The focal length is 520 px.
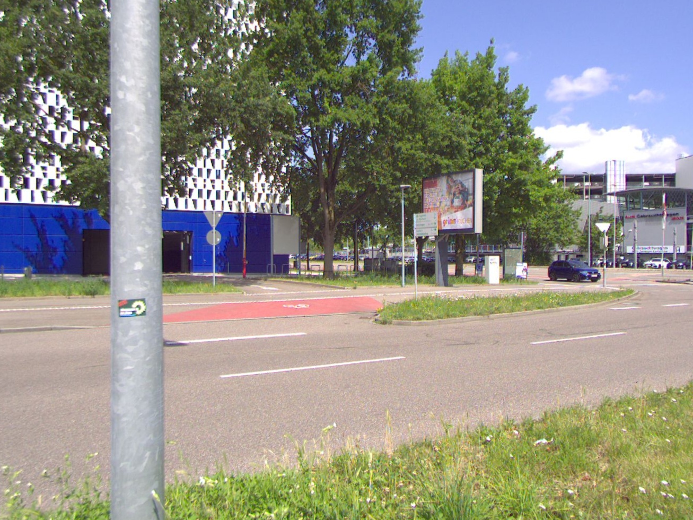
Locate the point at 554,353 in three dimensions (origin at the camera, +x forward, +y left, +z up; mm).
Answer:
(8218, -3194, -1385)

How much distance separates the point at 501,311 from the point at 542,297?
2.90 metres

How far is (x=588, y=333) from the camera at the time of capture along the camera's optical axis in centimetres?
1053

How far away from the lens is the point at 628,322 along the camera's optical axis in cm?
1244

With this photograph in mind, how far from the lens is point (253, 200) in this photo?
48501 millimetres

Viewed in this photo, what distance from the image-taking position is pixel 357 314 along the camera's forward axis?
47.4 ft

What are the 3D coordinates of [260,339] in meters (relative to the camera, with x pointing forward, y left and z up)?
(9.72, 1.62, -1.43)

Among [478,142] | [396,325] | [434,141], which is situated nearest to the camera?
[396,325]

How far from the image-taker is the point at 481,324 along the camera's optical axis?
12.4 metres

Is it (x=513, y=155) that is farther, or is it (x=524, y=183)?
(x=513, y=155)

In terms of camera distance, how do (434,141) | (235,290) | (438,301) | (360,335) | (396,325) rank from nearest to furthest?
(360,335) < (396,325) < (438,301) < (235,290) < (434,141)

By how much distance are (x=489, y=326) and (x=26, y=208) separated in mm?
31258

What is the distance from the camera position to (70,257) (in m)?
33.6

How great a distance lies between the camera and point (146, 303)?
50.8 feet

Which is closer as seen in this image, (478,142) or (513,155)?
(478,142)

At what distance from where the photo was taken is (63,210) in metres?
33.3

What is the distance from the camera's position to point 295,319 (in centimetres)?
1329

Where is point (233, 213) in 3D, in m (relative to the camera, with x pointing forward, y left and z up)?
(40.52, 8.91, 3.55)

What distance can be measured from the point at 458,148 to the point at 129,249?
29.7 meters

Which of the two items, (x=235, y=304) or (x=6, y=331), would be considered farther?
(x=235, y=304)

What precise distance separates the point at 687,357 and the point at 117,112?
28.1 ft

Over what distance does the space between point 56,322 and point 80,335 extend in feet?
6.59

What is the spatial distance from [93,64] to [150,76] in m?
0.20
